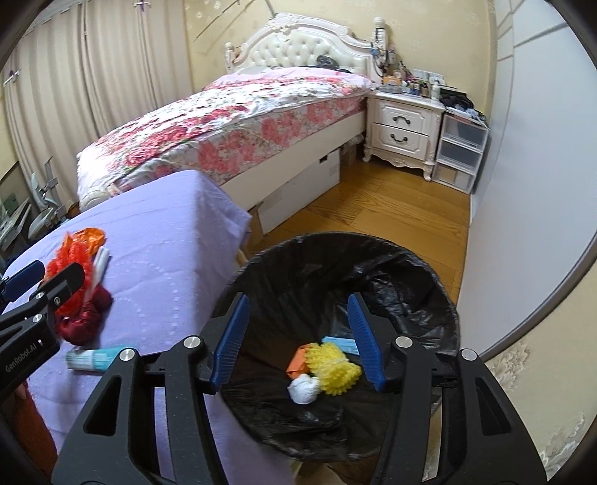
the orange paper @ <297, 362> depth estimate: 0.289 m
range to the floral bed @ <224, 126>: 0.658 m
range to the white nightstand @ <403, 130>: 1.301 m
